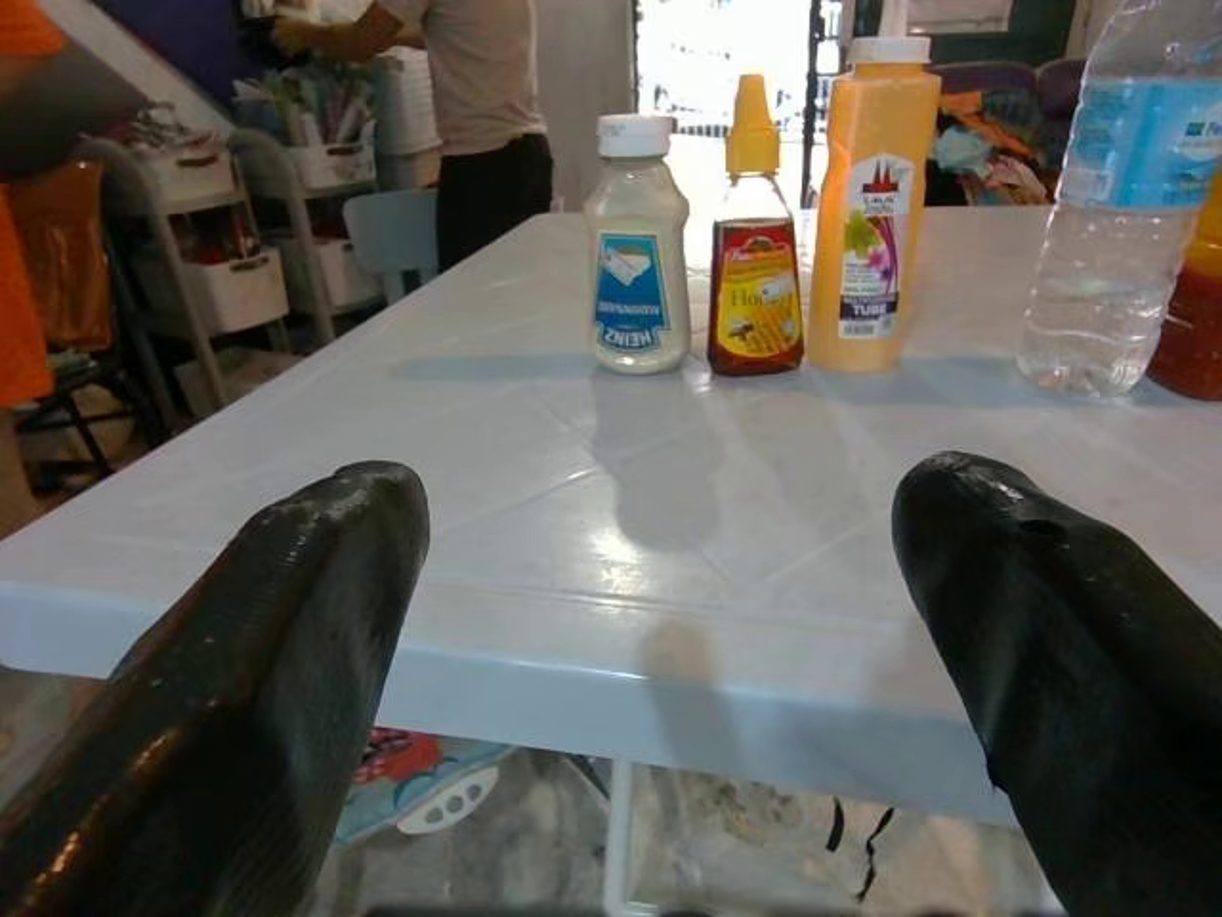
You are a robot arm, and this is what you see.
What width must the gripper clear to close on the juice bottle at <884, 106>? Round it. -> around 5 centimetres
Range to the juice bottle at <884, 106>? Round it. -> around 38 centimetres
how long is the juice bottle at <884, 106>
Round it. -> around 17 centimetres
